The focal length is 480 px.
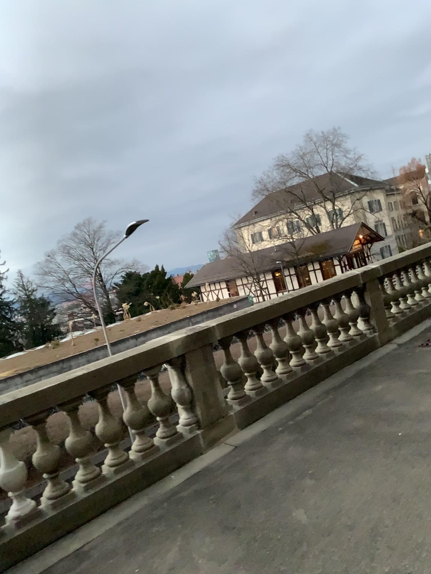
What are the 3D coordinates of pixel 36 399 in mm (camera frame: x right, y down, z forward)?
(-1278, 849, 3404)

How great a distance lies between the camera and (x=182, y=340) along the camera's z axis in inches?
169

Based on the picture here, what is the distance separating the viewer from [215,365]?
4.60 metres

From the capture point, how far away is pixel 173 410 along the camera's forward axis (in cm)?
424

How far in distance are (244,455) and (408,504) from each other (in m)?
1.57

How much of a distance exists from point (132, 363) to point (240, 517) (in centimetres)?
155

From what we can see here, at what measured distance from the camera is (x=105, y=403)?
3.76 metres

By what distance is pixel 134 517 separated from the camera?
3357mm

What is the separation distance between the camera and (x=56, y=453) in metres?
3.50

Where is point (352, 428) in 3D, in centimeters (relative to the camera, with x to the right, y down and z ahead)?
(112, 120, 387)

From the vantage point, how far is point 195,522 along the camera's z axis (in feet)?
10.1

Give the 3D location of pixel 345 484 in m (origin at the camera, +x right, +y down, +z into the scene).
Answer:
(0.83, 1.29, 3.02)

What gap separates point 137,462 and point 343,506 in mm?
1770

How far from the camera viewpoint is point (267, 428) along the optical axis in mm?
4441

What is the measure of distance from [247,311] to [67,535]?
8.38ft

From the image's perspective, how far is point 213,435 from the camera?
4.40 meters
